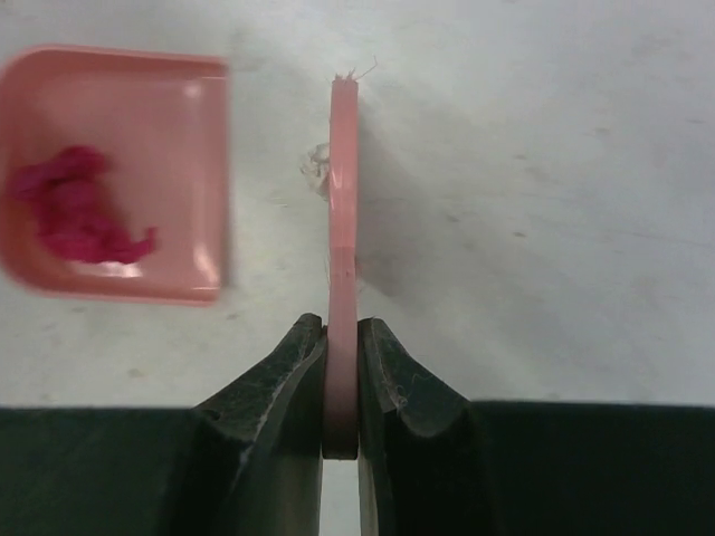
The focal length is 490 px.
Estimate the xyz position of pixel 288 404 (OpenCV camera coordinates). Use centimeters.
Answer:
(-1.1, 2.2, 7.8)

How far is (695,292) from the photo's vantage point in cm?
29.1

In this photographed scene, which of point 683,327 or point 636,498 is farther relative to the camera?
point 683,327

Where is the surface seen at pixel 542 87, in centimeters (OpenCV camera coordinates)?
(10.5, -10.2, 27.5)

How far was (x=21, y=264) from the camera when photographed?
0.281 meters

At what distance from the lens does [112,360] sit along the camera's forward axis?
32.3 cm

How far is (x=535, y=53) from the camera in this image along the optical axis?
27.2 cm

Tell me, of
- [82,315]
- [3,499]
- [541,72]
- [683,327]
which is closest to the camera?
[3,499]

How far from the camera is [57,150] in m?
0.286

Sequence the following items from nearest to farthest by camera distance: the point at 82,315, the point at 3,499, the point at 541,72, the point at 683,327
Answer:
the point at 3,499 → the point at 541,72 → the point at 683,327 → the point at 82,315

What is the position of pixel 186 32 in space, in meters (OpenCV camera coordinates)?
(-0.101, -0.138, 0.281)

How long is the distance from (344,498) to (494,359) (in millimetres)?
140

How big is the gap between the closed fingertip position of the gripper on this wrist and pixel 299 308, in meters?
0.163

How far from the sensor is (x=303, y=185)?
0.293 meters

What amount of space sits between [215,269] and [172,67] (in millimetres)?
124

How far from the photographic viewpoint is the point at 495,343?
0.305m

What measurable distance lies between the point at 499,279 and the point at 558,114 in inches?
3.97

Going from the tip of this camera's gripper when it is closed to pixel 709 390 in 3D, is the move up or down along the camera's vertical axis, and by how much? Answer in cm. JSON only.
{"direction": "down", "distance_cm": 5.8}

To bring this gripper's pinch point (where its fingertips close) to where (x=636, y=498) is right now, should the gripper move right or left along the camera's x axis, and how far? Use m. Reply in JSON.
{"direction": "right", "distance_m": 0.022}

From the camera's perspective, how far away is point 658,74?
270 millimetres

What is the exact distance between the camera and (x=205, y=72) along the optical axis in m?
0.284

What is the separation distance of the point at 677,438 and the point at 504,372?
0.954 feet

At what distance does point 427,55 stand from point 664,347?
228mm

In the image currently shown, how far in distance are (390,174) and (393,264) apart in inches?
2.13

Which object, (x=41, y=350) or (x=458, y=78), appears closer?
(x=458, y=78)

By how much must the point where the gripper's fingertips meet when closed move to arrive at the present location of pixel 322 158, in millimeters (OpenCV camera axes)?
(-16, -83, 138)

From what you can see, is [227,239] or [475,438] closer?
[475,438]
